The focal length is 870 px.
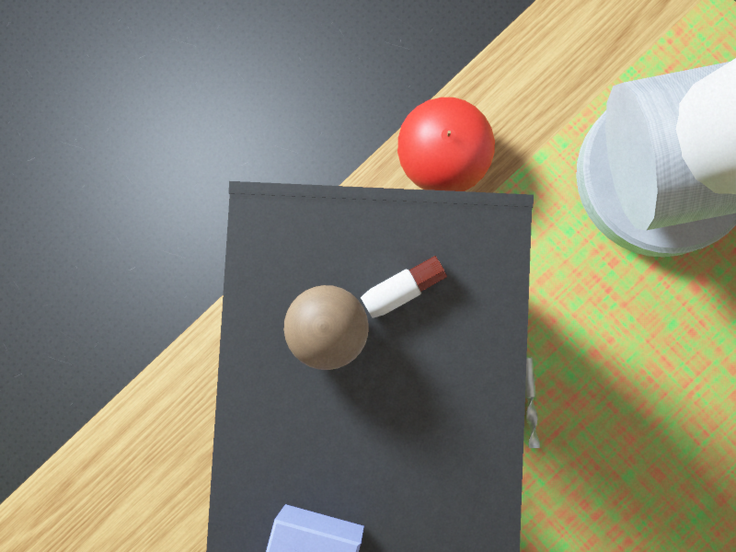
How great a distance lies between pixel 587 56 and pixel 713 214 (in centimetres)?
21.1

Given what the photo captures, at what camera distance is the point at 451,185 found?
69.0 cm

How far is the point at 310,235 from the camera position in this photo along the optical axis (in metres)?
0.433

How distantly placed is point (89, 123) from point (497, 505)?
123.2cm

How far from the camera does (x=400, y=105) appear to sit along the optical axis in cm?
145.3

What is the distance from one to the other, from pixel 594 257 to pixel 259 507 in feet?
1.367

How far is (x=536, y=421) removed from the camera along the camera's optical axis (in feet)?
2.348

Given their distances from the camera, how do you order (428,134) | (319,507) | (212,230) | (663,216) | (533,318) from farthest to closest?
(212,230), (533,318), (428,134), (663,216), (319,507)

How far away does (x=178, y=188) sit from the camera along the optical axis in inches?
57.19

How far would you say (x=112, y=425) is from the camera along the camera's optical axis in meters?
0.736

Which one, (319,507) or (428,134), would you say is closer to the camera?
(319,507)

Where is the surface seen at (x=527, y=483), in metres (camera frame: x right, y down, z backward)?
(0.133, 0.172, -0.720)

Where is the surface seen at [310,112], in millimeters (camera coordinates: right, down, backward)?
(-97, -274, -1457)

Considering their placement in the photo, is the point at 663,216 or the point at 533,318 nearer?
the point at 663,216

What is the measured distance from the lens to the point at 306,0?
4.834ft

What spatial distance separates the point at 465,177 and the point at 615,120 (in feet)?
0.396

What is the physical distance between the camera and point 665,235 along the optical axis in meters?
0.699
